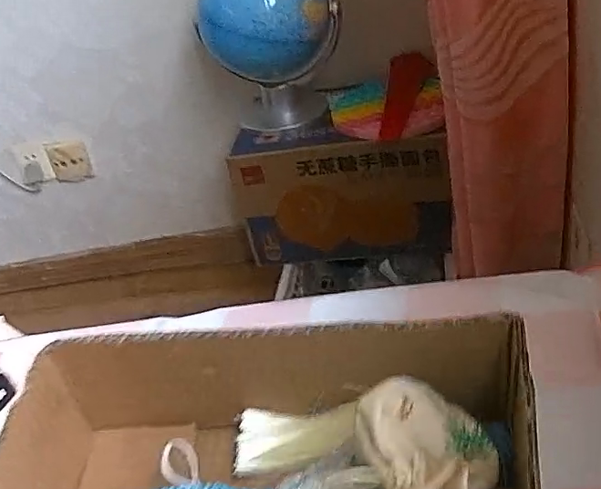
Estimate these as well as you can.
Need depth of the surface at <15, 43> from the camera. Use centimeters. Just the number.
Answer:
117.2
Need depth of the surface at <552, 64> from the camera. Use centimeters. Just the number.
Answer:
69.8
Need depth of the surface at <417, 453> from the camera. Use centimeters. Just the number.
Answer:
22.7
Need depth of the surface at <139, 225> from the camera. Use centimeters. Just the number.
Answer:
140.2
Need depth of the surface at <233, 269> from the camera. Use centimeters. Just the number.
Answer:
139.2
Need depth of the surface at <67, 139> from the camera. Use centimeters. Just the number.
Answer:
129.2
